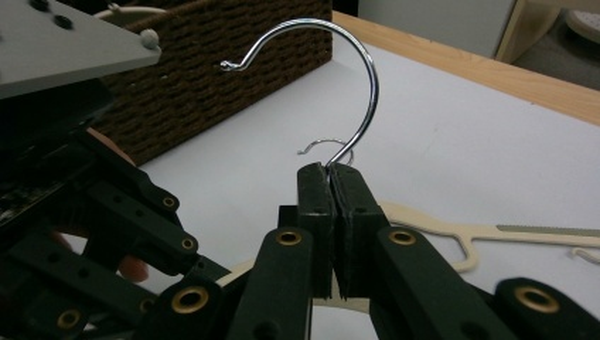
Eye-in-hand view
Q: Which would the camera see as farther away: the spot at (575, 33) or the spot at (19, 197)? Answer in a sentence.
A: The spot at (575, 33) is the more distant one.
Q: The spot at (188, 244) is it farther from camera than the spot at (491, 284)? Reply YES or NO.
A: NO
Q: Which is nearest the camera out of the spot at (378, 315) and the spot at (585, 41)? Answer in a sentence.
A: That would be the spot at (378, 315).
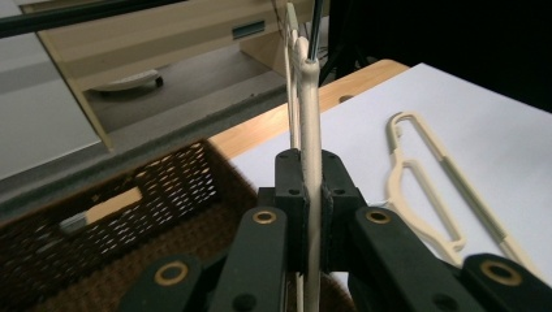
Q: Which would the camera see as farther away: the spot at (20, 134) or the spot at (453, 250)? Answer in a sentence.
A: The spot at (20, 134) is the more distant one.
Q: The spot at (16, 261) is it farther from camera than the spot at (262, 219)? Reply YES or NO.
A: YES
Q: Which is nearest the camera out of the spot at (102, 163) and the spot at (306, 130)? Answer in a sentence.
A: That would be the spot at (306, 130).
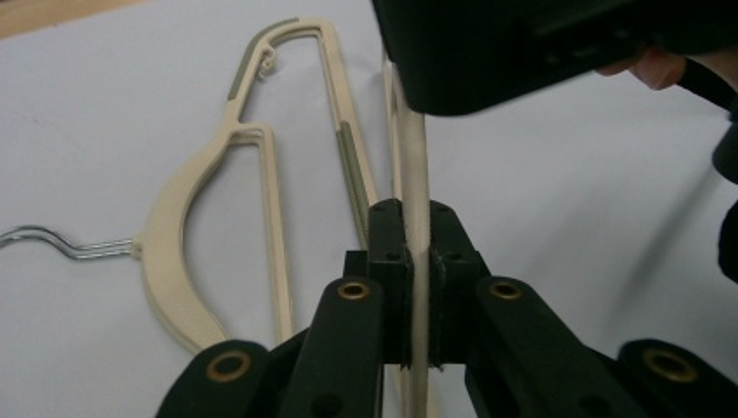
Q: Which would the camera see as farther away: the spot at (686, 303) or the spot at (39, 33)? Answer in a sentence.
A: The spot at (39, 33) is the more distant one.
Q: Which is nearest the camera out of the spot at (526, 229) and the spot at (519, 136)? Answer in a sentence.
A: That would be the spot at (526, 229).
